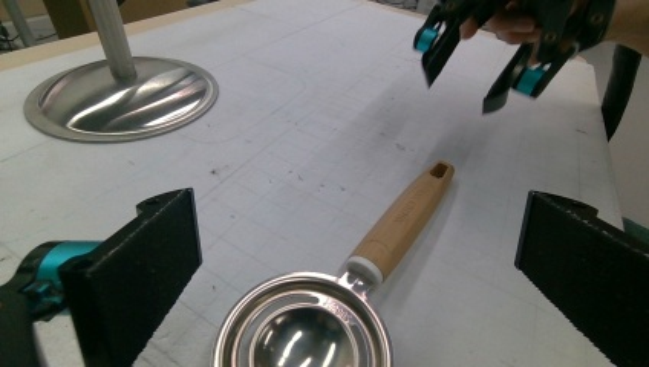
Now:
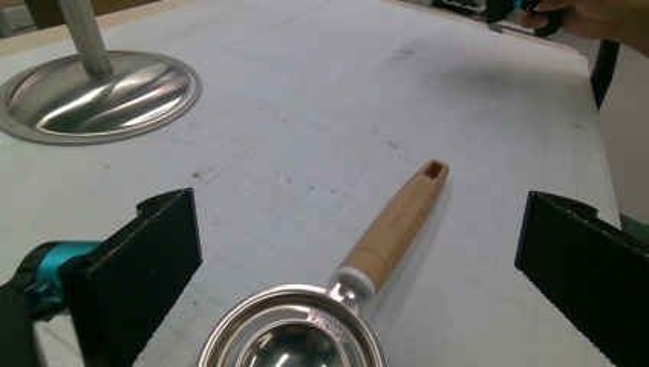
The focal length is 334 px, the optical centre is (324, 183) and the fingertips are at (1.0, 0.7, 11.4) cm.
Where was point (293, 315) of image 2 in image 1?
[304, 300]
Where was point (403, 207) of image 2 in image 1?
[409, 203]
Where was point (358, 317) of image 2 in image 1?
[366, 302]
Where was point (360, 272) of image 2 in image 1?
[368, 261]
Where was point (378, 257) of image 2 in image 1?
[386, 248]
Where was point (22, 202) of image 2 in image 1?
[55, 194]
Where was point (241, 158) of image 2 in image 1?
[255, 157]
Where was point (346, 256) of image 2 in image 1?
[355, 247]
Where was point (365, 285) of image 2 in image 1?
[372, 273]
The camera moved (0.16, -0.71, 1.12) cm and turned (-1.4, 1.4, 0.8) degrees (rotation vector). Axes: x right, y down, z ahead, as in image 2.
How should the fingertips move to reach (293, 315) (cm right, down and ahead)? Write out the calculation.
Same point in image 1: (304, 300)
Lens distortion: small
Without the rotation = (304, 300) rotated by (1.4, -1.4, -0.8) degrees = (298, 291)
Shift in y = 291 - 315 = -24 px
Pixels from centre = 291 - 183 = 108 px
Depth = (focal length · move down - pixels from centre · move ahead) / shift = (334 · (-0.71) - 108 · 1.12) / (-24) = (-237.14 - 120.96) / (-24) = -358.1 / (-24) = 14.9 cm
Right of the camera = (x - centre x) · depth / focal length = (293 - 324) · 14.9 / 334 = -1.4 cm
Down from the camera = (y - centre y) · depth / focal length = (315 - 183) · 14.9 / 334 = 5.9 cm
Offset = (right, down, depth) - fingertips = (-1.4, 5.9, 14.9) - (1.0, 0.7, 11.4) = (-2.4, 5.2, 3.5) cm
Is that point where the fingertips would close? no
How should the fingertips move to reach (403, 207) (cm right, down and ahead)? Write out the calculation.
Same point in image 1: (409, 203)
Lens distortion: small
Without the rotation = (409, 203) rotated by (1.4, -1.4, -0.8) degrees = (400, 194)
Shift in y = 194 - 207 = -13 px
Pixels from centre = 194 - 183 = 11 px
Depth = (focal length · move down - pixels from centre · move ahead) / shift = (334 · (-0.71) - 11 · 1.12) / (-13) = (-237.14 - 12.32) / (-13) = -249.46 / (-13) = 19.2 cm
Right of the camera = (x - centre x) · depth / focal length = (403 - 324) · 19.2 / 334 = 4.5 cm
Down from the camera = (y - centre y) · depth / focal length = (207 - 183) · 19.2 / 334 = 1.4 cm
Offset = (right, down, depth) - fingertips = (4.5, 1.4, 19.2) - (1.0, 0.7, 11.4) = (3.5, 0.7, 7.8) cm
Is that point where the fingertips would close? no
